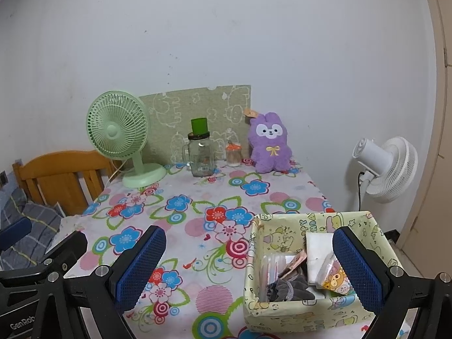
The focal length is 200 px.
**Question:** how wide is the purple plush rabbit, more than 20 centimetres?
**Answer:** No.

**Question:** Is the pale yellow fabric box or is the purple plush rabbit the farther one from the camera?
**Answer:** purple plush rabbit

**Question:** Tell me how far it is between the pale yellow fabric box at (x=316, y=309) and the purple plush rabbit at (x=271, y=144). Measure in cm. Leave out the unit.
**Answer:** 54.5

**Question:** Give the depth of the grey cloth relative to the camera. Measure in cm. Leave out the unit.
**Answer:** 20.7

